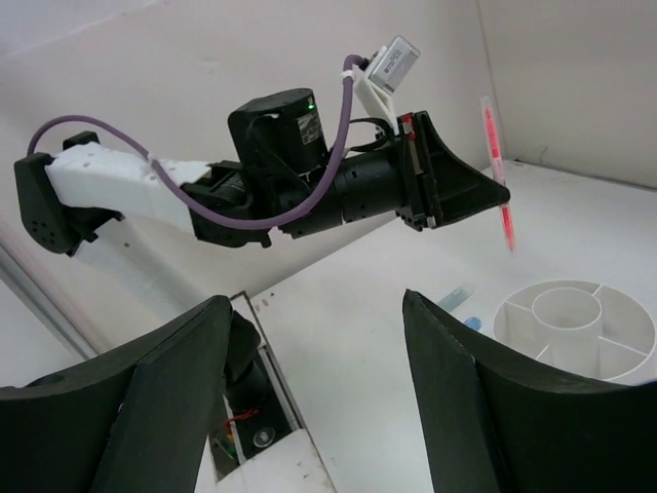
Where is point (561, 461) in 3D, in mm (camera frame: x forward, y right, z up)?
(52, 30, -28)

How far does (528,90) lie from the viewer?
86.4 centimetres

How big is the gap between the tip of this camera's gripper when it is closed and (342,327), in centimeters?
54.3

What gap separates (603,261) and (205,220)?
56.9 cm

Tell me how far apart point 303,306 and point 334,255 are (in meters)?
0.164

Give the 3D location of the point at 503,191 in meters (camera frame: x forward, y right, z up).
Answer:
(0.364, 0.156, 0.052)

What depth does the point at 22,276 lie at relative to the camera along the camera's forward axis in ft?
2.189

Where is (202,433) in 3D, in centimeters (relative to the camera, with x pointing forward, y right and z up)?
(11.5, -3.6, -5.3)

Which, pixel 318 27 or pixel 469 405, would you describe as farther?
pixel 318 27

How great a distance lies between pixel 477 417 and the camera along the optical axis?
2.86 inches

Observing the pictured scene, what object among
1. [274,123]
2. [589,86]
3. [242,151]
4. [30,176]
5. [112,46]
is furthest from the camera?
[589,86]

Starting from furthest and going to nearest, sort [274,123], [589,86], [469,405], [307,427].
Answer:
1. [589,86]
2. [307,427]
3. [274,123]
4. [469,405]

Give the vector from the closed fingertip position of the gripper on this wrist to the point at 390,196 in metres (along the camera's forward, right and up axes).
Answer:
(0.192, 0.055, 0.063)

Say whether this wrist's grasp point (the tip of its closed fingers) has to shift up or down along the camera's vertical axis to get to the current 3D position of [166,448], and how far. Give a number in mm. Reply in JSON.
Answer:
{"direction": "down", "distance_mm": 26}

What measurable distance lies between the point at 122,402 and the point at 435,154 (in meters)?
0.313

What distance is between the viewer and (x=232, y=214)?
344 mm

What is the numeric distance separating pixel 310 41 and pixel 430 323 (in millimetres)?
767

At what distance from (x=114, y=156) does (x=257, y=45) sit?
0.417 m

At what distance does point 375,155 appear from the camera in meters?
0.342

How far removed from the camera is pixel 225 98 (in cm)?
72.7

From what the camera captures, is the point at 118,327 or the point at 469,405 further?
the point at 118,327

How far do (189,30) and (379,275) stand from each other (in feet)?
1.762

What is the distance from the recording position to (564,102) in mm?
799

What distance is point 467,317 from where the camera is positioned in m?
0.599

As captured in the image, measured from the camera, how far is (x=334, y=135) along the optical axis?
0.834 metres

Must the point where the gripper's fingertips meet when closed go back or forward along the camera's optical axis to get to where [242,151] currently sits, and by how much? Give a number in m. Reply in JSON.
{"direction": "forward", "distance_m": 0.180}

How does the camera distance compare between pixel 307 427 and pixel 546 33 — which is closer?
pixel 307 427
